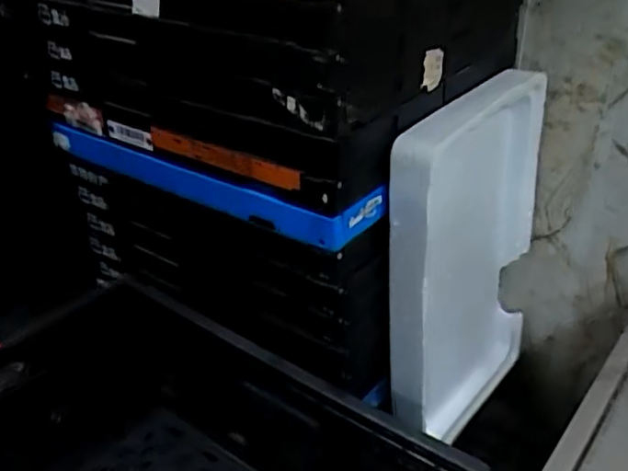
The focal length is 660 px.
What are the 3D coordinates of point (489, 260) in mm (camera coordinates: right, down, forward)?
(253, 36, 934)

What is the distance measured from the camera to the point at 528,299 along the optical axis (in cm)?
99.8

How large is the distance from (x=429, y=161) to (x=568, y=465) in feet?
1.01

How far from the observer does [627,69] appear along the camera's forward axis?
796 mm

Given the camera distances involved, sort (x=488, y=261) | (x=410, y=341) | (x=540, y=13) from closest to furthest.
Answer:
1. (x=410, y=341)
2. (x=540, y=13)
3. (x=488, y=261)

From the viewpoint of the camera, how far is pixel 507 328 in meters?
1.02

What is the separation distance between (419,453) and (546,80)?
51.1 centimetres

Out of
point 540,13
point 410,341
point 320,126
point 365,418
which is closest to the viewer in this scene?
point 320,126

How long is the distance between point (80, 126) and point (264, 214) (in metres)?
0.29

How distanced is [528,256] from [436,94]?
364 millimetres

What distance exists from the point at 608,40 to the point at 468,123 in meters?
0.26

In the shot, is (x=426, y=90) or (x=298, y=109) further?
(x=426, y=90)

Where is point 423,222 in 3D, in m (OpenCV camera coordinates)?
(0.115, -0.014, 0.685)

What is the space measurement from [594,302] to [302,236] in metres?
0.52

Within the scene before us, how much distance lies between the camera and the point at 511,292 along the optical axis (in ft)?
3.27

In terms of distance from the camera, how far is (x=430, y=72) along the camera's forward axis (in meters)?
0.69

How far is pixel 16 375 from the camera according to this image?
0.91 meters

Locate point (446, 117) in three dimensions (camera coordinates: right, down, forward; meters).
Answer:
(0.143, -0.127, 0.701)

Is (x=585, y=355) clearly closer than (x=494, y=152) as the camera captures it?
No

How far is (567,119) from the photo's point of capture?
0.86m

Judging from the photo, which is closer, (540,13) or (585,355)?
(540,13)

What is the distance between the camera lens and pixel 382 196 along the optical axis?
0.69m

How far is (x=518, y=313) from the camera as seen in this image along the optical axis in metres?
1.01
